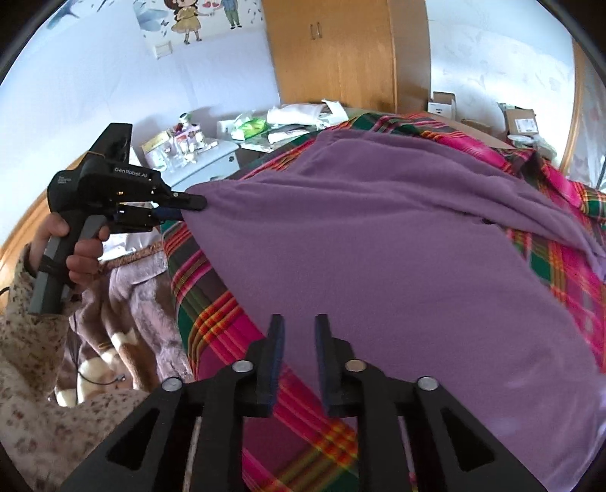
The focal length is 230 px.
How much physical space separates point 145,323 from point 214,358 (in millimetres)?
477

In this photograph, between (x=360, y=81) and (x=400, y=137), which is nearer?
(x=400, y=137)

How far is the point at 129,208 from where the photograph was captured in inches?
8.45

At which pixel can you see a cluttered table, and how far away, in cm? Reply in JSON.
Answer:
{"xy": [288, 121], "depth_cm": 83.8}

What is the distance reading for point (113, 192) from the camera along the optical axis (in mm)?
162

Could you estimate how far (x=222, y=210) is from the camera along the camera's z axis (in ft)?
0.80

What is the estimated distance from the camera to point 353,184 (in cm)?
24.5

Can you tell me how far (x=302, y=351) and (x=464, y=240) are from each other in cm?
17.9

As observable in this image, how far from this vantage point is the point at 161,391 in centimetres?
6.0

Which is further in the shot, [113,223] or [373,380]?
[113,223]

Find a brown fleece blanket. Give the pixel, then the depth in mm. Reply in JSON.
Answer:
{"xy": [129, 303], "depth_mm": 537}

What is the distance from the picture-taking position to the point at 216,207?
0.24 meters

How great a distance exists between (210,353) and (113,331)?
0.54m

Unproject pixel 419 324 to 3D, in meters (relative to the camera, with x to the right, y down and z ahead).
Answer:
(0.083, 0.045, 0.145)

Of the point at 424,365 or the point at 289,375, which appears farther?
the point at 289,375

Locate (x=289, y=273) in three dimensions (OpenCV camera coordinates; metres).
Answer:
(-0.010, 0.011, 0.190)

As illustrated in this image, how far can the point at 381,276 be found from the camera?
0.574ft

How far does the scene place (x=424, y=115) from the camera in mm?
496

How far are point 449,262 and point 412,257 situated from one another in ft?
0.11

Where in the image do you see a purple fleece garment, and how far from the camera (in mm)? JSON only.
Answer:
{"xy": [398, 257], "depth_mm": 183}

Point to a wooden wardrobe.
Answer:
(341,53)
